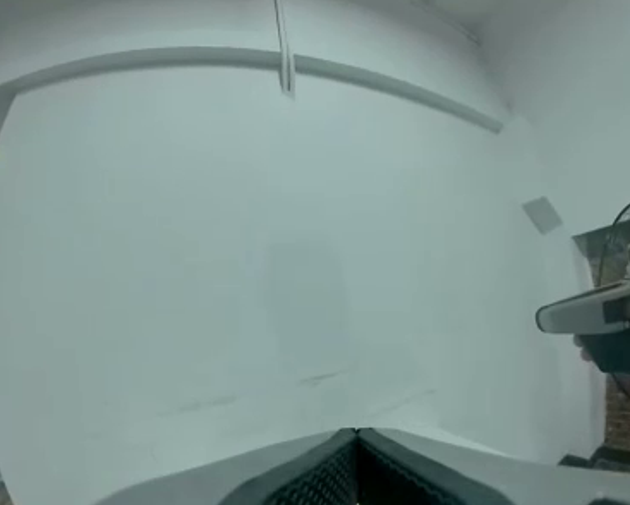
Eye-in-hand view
Measured from the camera, pixel column 356, row 237 is 79.4 cm away.
A straight line from pixel column 579, row 418 to pixel column 356, row 237 would be 160.2 cm long.
The distance from the camera to pixel column 289, row 153 comes out to 81.4 cm.
Weighing pixel column 579, row 418 against pixel column 383, row 423 for camera distance, the nearer is pixel column 383, row 423.
Seen from the camera, pixel column 426, row 346 lies at a depth of 75.4 cm.
As for pixel column 483, row 102 and pixel column 121, row 188, the farther away is pixel column 483, row 102.
